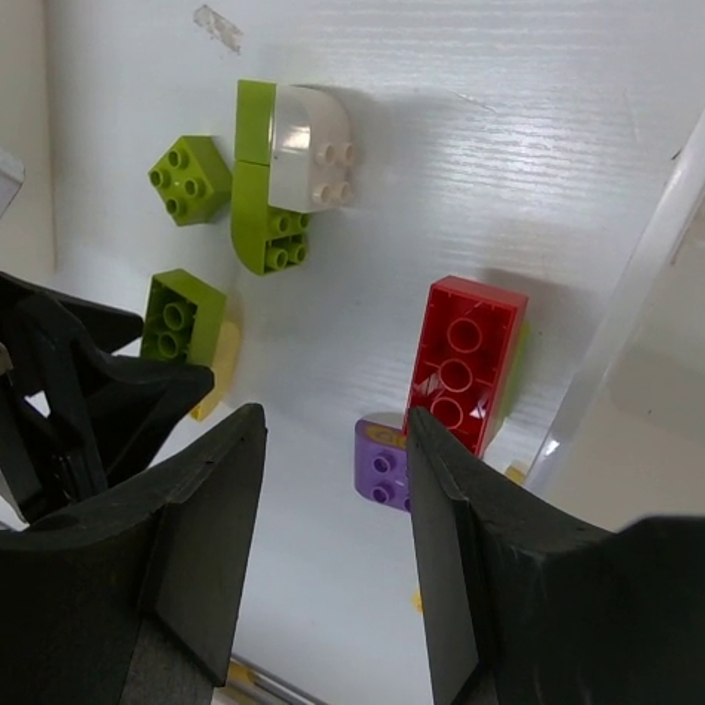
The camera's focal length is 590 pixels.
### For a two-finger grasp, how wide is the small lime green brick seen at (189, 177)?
Measured across, the small lime green brick seen at (189, 177) comes to 3.5 cm.

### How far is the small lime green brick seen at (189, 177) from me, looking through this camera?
The small lime green brick seen at (189, 177) sits 27.7 cm from the camera.

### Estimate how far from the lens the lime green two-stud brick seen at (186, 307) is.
The depth of the lime green two-stud brick seen at (186, 307) is 27.5 cm.

